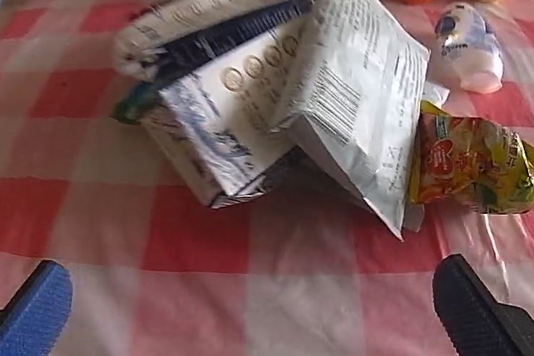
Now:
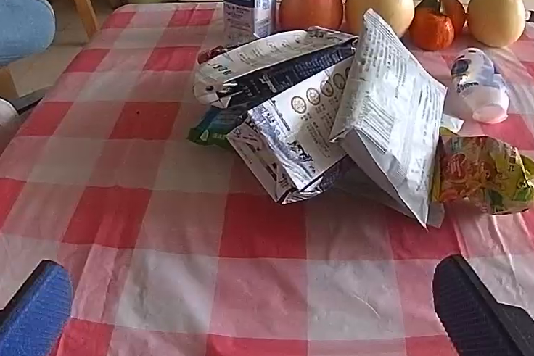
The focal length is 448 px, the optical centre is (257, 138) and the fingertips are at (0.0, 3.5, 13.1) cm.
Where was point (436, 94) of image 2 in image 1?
[417, 60]
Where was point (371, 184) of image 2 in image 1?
[330, 181]
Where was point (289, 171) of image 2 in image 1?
[216, 171]
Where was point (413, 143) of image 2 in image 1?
[385, 126]
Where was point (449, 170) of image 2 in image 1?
[432, 161]
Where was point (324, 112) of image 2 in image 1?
[268, 88]
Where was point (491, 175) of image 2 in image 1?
[485, 168]
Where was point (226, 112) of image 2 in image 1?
[151, 86]
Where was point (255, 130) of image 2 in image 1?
[172, 115]
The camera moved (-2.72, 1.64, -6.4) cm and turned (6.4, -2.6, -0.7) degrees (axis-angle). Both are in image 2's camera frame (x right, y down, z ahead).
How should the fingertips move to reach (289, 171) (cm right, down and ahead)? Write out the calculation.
Match in image 1: (216, 171)
Lens distortion: small
Without the rotation = (216, 171) rotated by (-6.4, 2.6, 0.7) degrees = (235, 221)
Parallax in x = 235 − 289 = -54 px
Pixels from centre = 235 − 257 = -22 px
Depth = (focal length × move right − pixels from centre × move ahead) ÷ parallax = (448 × (-2.72) − (-22) × (-6.4)) ÷ (-54) = (-1218.56 − 140.8) ÷ (-54) = -1359.36 ÷ (-54) = 25.2 cm
Right of the camera = (x − centre x) × depth ÷ focal length = (289 − 257) × 25.2 ÷ 448 = 1.8 cm
Down from the camera = (y − centre y) × depth ÷ focal length = (171 − 138) × 25.2 ÷ 448 = 1.9 cm
From the fingertips = (right, down, depth) − fingertips = (1.8, 1.9, 25.2) − (0.0, 3.5, 13.1) = (1.8, -1.6, 12.1) cm
If I closed now, would that point be between the fingertips? no
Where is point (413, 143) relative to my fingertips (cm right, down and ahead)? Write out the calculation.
Match in image 1: (385, 126)
Lens distortion: small
Without the rotation = (385, 126) rotated by (-6.4, 2.6, 0.7) degrees = (408, 178)
Parallax in y = 178 − 143 = 35 px
Pixels from centre = 178 − 138 = 40 px
Depth = (focal length × move down − pixels from centre × move ahead) ÷ parallax = (448 × 1.64 − 40 × (-6.4)) ÷ 35 = (734.72 − (-256)) ÷ 35 = 990.72 ÷ 35 = 28.3 cm
Right of the camera ≈ 10.3 cm
Down from the camera ≈ 0.3 cm
From the fingertips = (right, down, depth) − fingertips = (10.3, 0.3, 28.3) − (0.0, 3.5, 13.1) = (10.3, -3.2, 15.2) cm
If I closed now, would that point be between the fingertips? no
